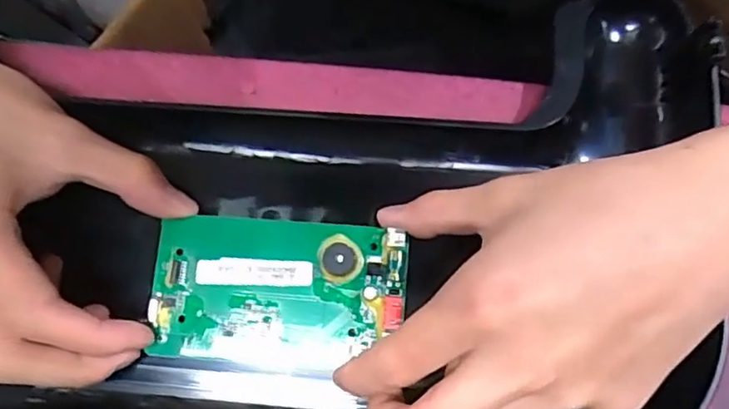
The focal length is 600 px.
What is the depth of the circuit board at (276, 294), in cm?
25.2
